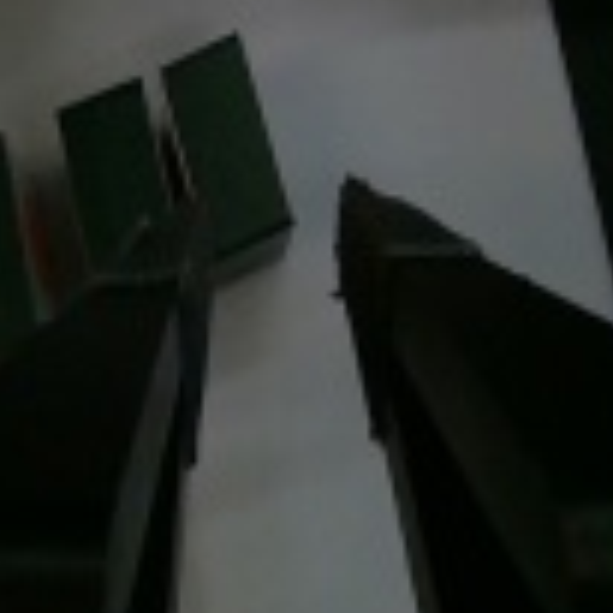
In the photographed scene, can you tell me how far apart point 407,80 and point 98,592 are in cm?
19.5

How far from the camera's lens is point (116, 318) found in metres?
0.103

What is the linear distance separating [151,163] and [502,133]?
98 mm

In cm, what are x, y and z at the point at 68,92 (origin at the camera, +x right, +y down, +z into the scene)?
(-6.4, -4.3, 24.3)

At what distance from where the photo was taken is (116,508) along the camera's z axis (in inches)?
3.00

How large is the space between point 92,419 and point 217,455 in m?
0.154

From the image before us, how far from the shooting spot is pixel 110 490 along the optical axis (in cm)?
7.7

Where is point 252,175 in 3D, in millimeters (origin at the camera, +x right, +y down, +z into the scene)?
(-13, -23, 218)

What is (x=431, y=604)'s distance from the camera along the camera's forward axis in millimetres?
115

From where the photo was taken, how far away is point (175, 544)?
11.9 cm

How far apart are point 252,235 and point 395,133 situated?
0.054 metres

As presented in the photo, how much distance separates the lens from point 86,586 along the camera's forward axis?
2.83 inches

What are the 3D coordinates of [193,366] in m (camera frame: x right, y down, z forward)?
(-0.016, 0.006, 0.133)

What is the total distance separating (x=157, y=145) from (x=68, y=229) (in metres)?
0.037

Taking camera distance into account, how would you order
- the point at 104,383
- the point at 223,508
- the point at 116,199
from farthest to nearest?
1. the point at 223,508
2. the point at 116,199
3. the point at 104,383

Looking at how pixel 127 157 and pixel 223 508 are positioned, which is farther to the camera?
pixel 223 508

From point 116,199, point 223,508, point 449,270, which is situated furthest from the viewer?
point 223,508

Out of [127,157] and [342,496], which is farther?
[342,496]

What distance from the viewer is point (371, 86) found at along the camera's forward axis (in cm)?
25.0

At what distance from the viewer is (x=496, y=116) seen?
0.253 m

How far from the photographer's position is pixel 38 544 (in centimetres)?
7.3

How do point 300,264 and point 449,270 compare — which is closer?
point 449,270

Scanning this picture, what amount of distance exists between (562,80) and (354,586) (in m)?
0.114
